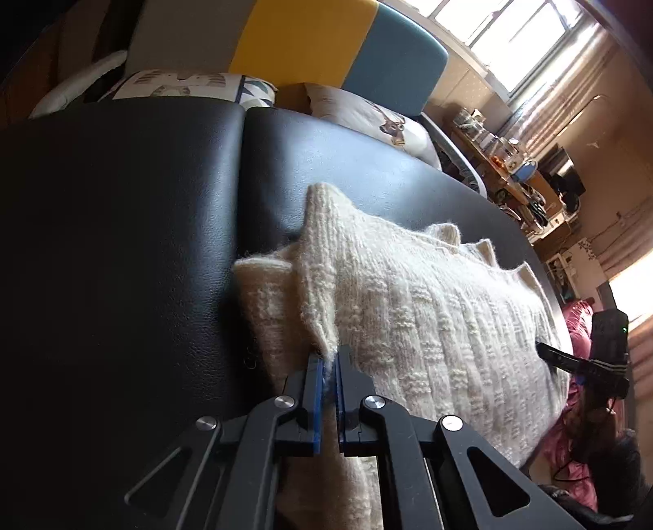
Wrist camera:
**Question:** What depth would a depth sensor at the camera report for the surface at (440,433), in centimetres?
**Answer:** 6.5

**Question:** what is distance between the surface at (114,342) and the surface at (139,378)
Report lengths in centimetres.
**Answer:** 2.6

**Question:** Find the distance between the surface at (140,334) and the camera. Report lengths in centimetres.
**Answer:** 11.2

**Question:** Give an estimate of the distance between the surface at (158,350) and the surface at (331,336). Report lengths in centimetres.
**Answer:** 9.6

